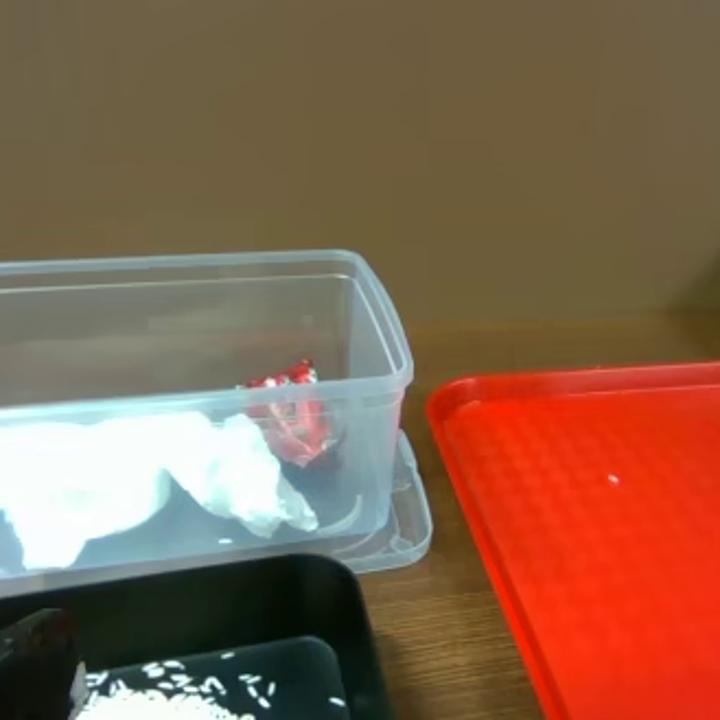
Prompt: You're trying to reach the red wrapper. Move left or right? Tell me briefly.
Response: Going by the photo, left.

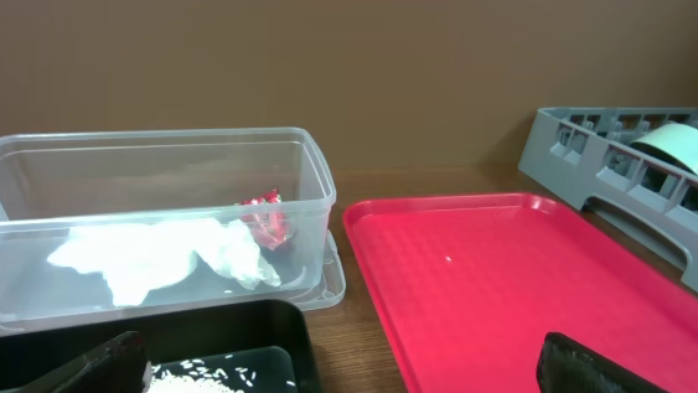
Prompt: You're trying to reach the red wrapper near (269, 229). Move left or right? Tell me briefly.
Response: Going by the photo, left.

